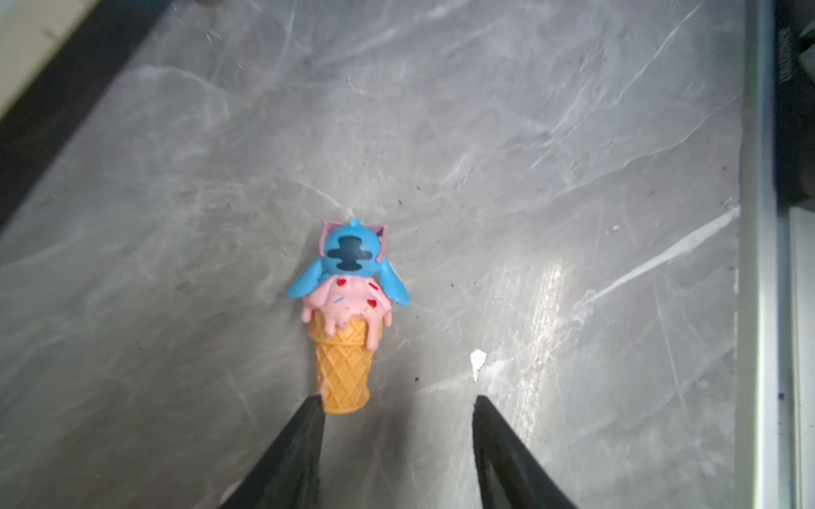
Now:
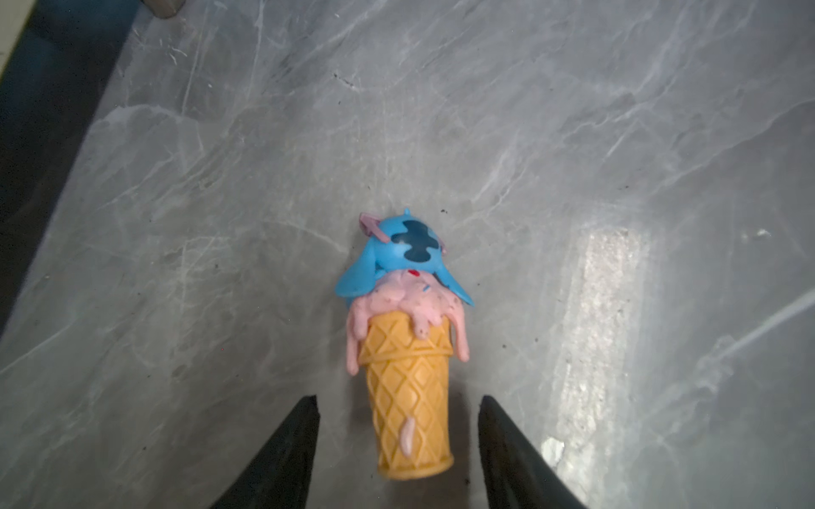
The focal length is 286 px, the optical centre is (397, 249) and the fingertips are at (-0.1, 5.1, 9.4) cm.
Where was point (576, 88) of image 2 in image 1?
[515, 121]
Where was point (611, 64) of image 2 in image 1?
[538, 111]
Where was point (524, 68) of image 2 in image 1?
[483, 102]
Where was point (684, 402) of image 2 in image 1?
[564, 329]
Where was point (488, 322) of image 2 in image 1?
[442, 268]
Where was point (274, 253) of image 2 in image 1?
[282, 201]
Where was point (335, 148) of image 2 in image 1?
[341, 131]
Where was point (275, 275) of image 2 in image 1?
[280, 218]
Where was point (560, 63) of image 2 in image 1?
[507, 104]
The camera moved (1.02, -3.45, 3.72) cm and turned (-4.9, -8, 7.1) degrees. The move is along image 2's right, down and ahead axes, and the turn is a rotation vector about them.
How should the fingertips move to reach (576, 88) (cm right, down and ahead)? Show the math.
Match in image 1: (515, 121)
Lens distortion: small, but non-square pixels can throw off triangulation
Depth by eye ≈ 12.2 cm
Right of the camera ≈ 7.7 cm
Down from the camera ≈ -6.5 cm
From the fingertips = (right, down, depth) − fingertips = (7.7, -6.5, 12.2) − (-0.1, 5.1, 9.4) = (7.8, -11.6, 2.8) cm
Between the fingers? no
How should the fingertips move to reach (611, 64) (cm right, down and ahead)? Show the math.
Match in image 1: (538, 111)
Lens distortion: small
Without the rotation = (538, 111) rotated by (4.9, 8, -7.1) degrees = (578, 45)
Shift in x = 578 − 611 = -33 px
Pixels from centre = 578 − 397 = 181 px
Depth = (focal length × move right − pixels from centre × move ahead) / shift = (286 × 1.02 − 181 × 3.72) / (-33) = (291.72 − 673.32) / (-33) = -381.6 / (-33) = 11.6 cm
Right of the camera ≈ 8.7 cm
Down from the camera ≈ -7.1 cm
From the fingertips = (right, down, depth) − fingertips = (8.7, -7.1, 11.6) − (-0.1, 5.1, 9.4) = (8.8, -12.2, 2.2) cm
Between the fingers? no
